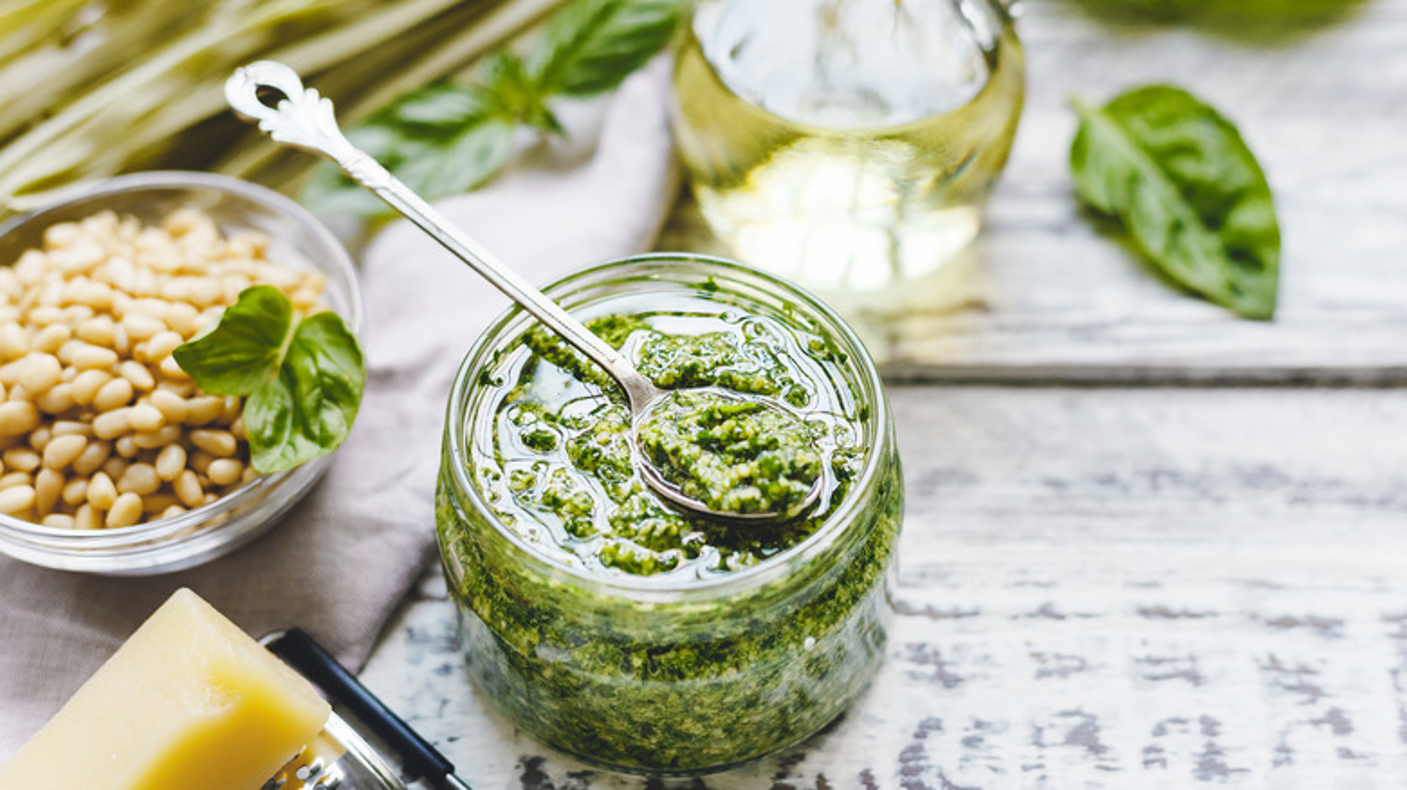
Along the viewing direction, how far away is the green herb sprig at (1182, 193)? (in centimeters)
About 42.7 cm
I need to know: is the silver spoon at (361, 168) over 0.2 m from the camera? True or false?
True
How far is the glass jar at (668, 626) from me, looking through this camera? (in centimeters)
About 31.5 cm
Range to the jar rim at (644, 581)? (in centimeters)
About 31.0 cm
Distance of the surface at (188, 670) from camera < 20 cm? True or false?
False
